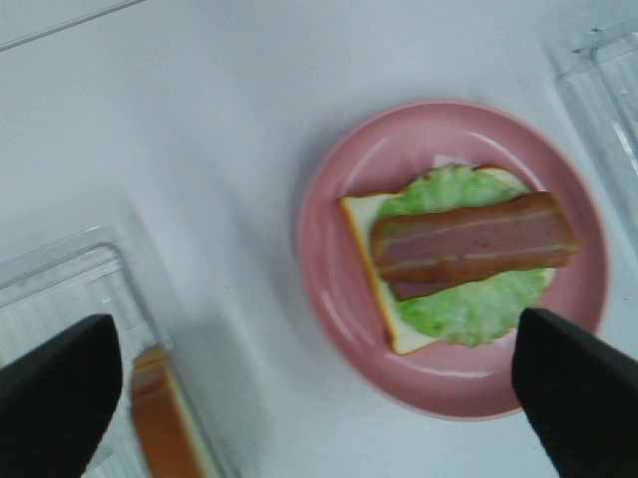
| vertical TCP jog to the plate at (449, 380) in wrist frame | Down: 14.8 cm. |
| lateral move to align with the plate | Right: 9.1 cm. |
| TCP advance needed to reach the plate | 16.8 cm. |
